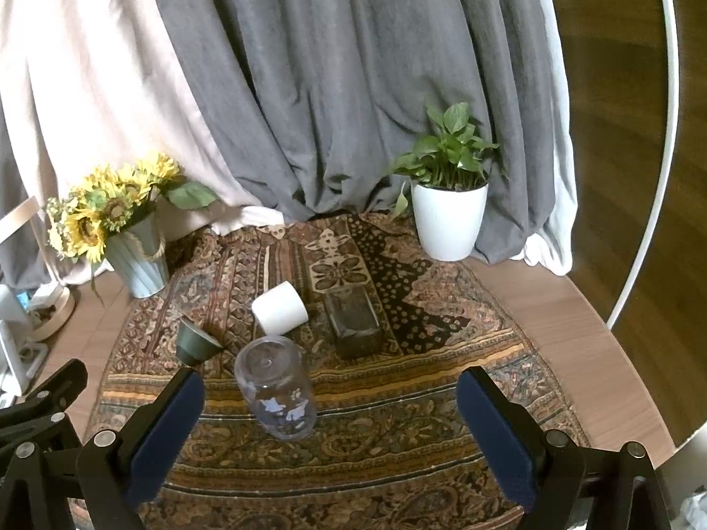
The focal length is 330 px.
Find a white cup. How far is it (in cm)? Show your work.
Pixel: (278, 313)
Edge pixels: (257, 322), (301, 298)
Apparent size = √((301 − 257)² + (322 − 298)²) = 50 px
True size ≈ 7.1 cm
Distance = focal length × true size / apparent size = 330 × 7.1 / 50 = 46.9 cm
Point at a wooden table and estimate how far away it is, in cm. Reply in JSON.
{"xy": [562, 317], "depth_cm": 42.5}
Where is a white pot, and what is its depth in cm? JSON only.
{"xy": [448, 223], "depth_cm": 52.0}
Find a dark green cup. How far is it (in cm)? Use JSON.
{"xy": [196, 340], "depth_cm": 41.6}
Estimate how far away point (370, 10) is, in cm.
43.4
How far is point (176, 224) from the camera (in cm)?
65.4
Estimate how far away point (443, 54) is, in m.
0.407
